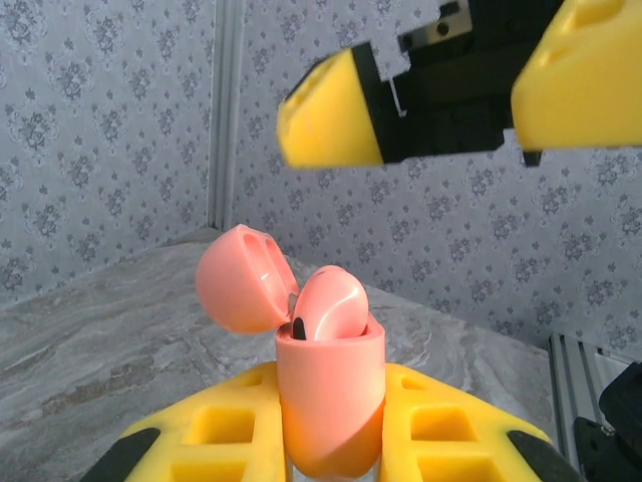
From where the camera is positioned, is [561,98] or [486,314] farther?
[486,314]

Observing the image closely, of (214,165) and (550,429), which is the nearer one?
(550,429)

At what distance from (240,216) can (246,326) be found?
86.9 cm

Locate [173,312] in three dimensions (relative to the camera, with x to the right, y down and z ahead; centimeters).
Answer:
(-21.7, 10.6, 58.4)

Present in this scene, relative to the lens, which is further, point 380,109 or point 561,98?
point 380,109

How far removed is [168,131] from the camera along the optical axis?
0.73 metres

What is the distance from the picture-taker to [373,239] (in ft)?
2.64

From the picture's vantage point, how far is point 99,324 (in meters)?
0.54

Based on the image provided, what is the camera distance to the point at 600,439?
0.44m

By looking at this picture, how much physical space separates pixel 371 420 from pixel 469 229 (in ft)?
2.29

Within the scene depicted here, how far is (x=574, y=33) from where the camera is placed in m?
0.07

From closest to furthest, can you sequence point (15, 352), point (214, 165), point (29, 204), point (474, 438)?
point (474, 438), point (15, 352), point (29, 204), point (214, 165)

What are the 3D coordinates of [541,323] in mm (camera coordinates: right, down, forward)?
(407, 151, 715)

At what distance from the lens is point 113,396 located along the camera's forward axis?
1.420 ft

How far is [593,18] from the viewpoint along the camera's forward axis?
79 millimetres

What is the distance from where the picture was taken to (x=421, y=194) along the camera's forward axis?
28.94 inches

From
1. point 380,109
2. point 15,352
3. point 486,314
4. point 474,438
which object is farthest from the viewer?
point 486,314

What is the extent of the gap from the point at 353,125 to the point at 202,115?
698 millimetres

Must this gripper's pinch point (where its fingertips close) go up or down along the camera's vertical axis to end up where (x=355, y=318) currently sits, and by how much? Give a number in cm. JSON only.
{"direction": "up", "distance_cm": 1.9}

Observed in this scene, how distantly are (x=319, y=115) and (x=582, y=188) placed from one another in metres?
0.61

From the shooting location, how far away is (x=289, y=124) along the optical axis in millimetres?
181

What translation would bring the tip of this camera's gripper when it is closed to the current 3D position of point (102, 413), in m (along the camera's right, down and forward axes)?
(-0.230, 0.147, 0.318)

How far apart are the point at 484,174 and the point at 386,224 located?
0.660ft

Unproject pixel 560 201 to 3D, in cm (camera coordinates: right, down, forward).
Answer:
(39.7, -6.5, 64.2)

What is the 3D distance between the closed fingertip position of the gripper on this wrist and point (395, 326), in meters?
0.57

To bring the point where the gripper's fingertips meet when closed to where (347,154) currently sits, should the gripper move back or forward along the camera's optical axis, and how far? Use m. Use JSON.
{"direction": "forward", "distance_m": 0.097}

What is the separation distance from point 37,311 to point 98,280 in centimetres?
10.4
